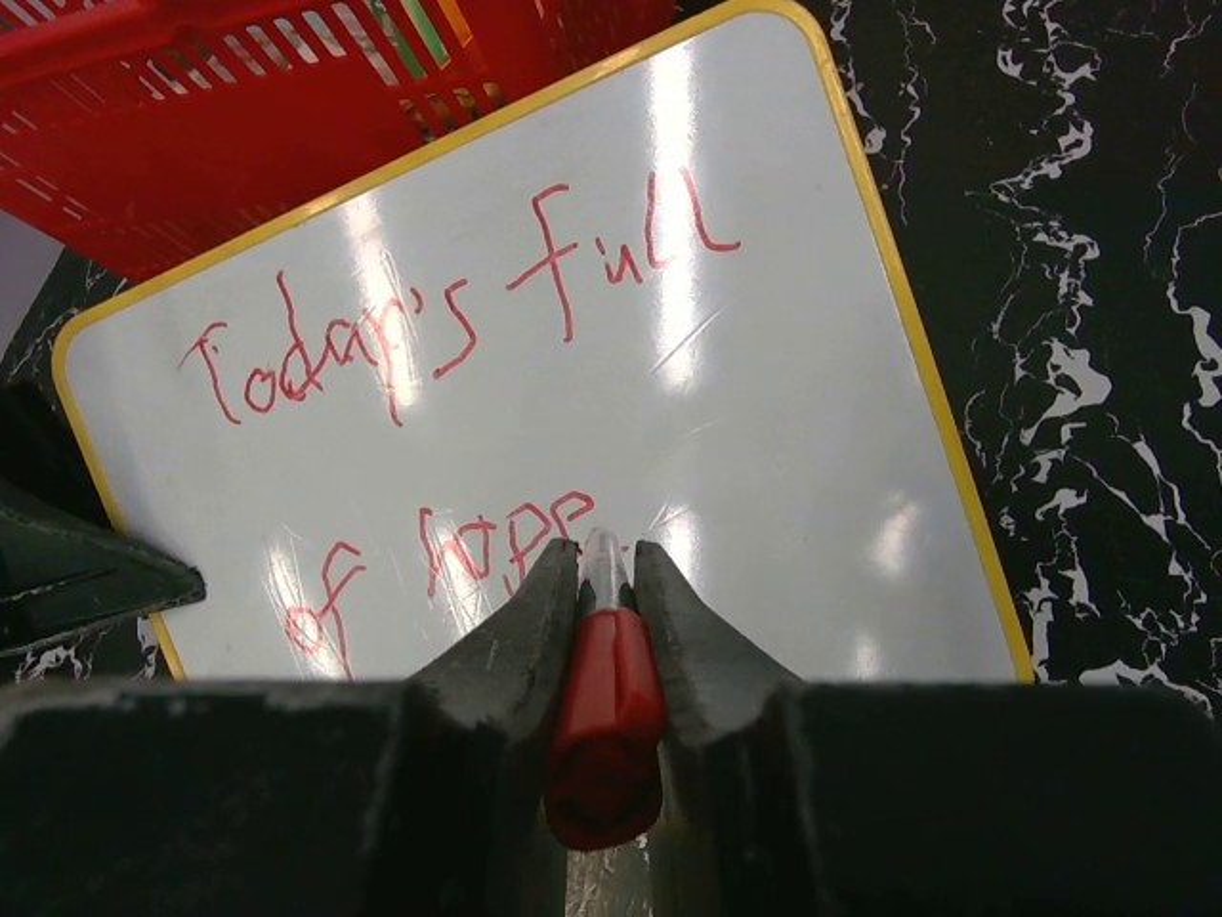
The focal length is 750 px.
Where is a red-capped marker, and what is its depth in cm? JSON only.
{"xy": [604, 778], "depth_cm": 7.9}
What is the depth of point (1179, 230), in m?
0.370
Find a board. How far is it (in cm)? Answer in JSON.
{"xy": [621, 310], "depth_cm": 28.7}
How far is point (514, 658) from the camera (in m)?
0.089
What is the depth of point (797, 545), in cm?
28.8
